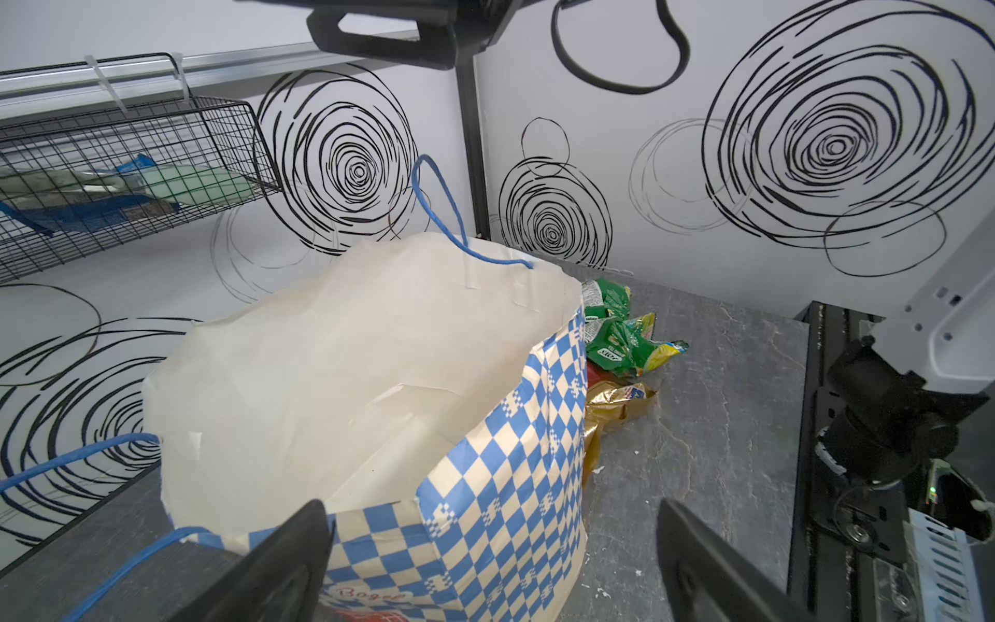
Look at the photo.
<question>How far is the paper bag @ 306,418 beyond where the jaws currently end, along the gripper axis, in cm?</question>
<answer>19.7 centimetres.</answer>
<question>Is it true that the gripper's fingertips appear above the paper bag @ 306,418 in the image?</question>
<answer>No.</answer>
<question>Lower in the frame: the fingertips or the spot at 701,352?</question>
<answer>The fingertips.</answer>
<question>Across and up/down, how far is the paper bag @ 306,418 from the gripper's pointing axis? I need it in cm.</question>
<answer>Left 17.7 centimetres; down 14.2 centimetres.</answer>
